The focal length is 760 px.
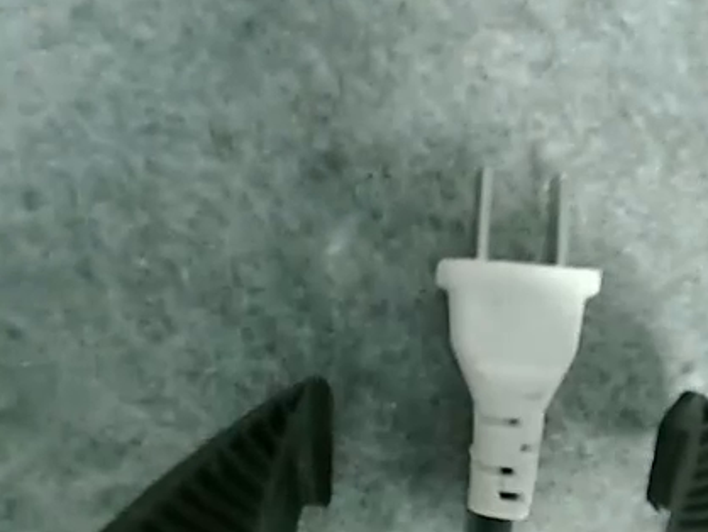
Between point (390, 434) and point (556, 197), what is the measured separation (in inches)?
1.85

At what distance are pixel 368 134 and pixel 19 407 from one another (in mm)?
67

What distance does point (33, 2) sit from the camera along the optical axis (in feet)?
0.399

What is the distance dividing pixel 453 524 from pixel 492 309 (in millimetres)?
34

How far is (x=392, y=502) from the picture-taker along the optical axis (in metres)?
0.118

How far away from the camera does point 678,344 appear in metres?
0.124

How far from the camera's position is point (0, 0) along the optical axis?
0.398 ft

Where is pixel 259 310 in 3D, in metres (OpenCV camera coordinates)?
(-0.015, 0.007, 0.119)

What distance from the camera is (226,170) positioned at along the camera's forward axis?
4.75 inches

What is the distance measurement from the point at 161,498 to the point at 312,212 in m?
0.049

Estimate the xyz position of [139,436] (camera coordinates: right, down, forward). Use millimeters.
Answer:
(-32, 25, 116)

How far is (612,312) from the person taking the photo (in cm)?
12.3

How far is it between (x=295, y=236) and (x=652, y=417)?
0.065 m

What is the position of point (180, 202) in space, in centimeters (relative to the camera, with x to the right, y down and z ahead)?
(-2.7, -1.0, 12.0)

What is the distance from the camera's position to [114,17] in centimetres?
12.2

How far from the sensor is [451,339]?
120 mm

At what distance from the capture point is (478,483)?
0.113 meters

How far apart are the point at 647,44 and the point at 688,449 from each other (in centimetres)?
6.9
